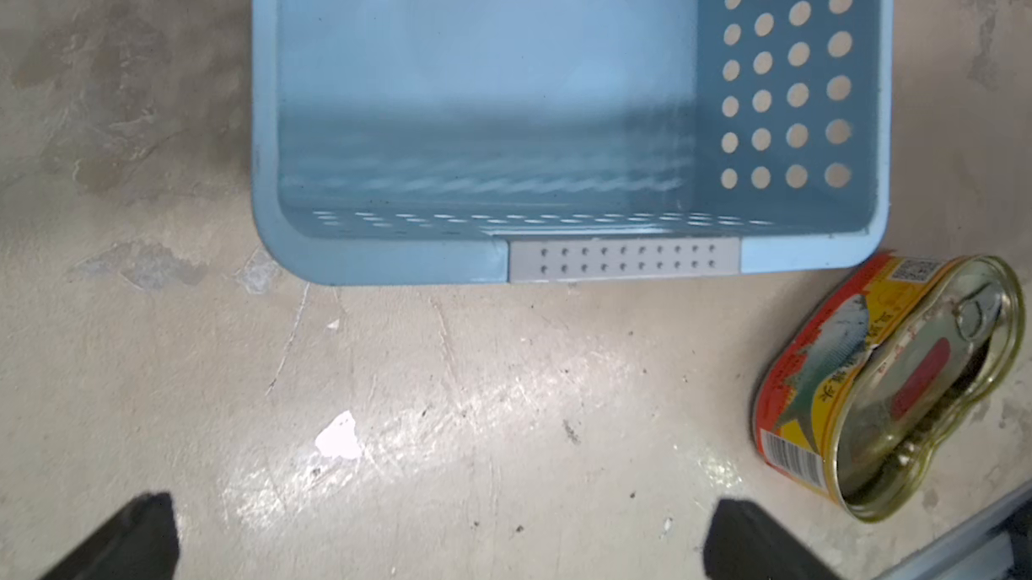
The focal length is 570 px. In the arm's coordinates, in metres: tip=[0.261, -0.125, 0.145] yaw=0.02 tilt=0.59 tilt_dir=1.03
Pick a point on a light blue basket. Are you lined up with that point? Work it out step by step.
Light blue basket: pixel (515, 117)
Spot straight below the gripper: (341, 356)
Error right in the picture ~ 0.072 m
Error up in the picture ~ 0.090 m
Picture right, in the arm's axes = (cos(yaw), sin(yaw)) = (cos(0.02), sin(0.02)) = (1.000, 0.020)
Picture up, in the arm's axes = (-sin(yaw), cos(yaw)) = (-0.020, 1.000)
Move = error right * picture right + error up * picture up = 0.072 * (1.000, 0.020) + 0.090 * (-0.020, 1.000) = (0.070, 0.091) m
Goal = tip + move = (0.261, -0.125) + (0.070, 0.091) = (0.331, -0.034) m
Distance to move = sqrt(0.070**2 + 0.091**2) = 0.115 m
Lined up (within 0.02 m)? 0.115 >= 0.02, so no
